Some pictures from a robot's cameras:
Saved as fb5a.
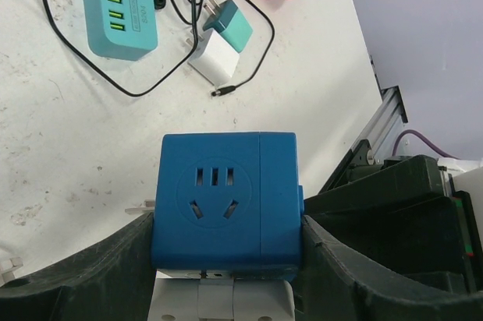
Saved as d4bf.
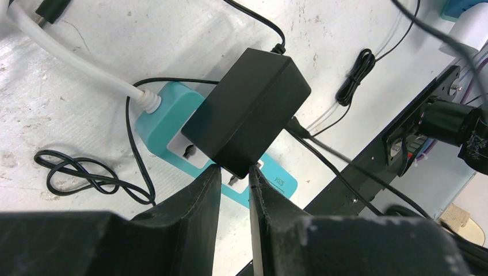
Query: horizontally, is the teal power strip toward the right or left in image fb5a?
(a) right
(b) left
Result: b
